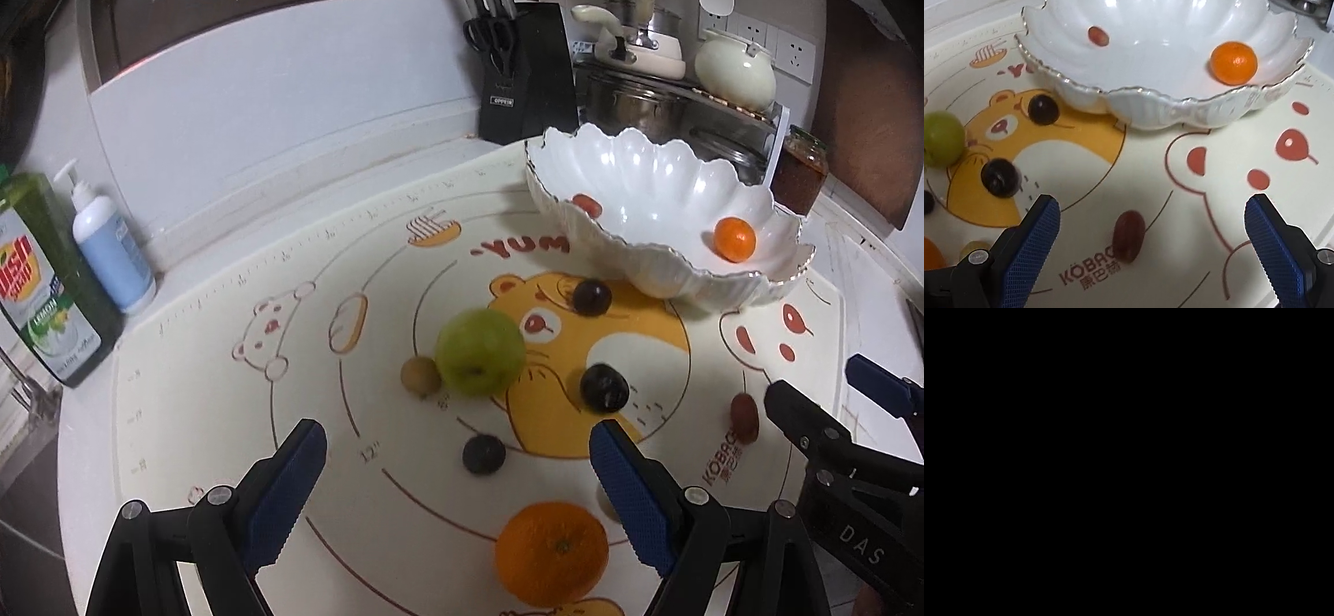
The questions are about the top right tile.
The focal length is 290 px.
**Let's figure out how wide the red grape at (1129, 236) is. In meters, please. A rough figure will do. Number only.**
0.02

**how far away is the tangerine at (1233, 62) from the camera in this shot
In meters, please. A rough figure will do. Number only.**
0.26

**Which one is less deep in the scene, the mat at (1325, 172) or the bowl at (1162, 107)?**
bowl

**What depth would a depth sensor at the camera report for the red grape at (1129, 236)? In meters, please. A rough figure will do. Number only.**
0.16

